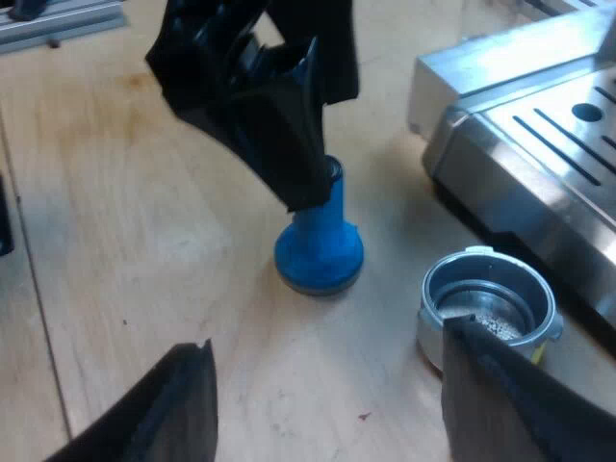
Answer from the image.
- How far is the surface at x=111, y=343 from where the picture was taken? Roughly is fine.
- 30 cm from the camera.
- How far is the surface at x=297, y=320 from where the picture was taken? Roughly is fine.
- 31 cm from the camera.
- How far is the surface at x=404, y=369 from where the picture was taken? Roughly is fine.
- 29 cm from the camera.
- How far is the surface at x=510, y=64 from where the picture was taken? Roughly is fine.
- 39 cm from the camera.
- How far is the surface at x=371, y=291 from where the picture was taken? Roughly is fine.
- 32 cm from the camera.
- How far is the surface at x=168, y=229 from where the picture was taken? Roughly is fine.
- 36 cm from the camera.
